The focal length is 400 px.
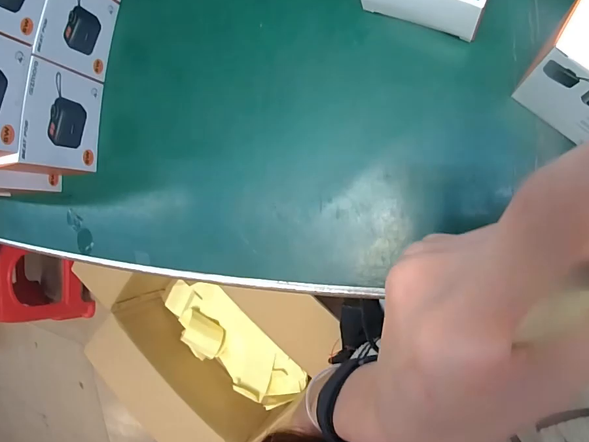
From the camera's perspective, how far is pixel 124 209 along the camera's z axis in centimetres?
38.8

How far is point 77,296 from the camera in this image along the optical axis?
123.9 cm

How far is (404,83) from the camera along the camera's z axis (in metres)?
0.30

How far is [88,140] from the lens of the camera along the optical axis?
0.39m

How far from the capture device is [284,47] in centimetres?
33.1

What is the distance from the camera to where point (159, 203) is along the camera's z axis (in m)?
0.37

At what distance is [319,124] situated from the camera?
32.2 cm

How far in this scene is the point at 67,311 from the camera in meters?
1.24

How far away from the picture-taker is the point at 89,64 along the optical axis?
0.37 meters
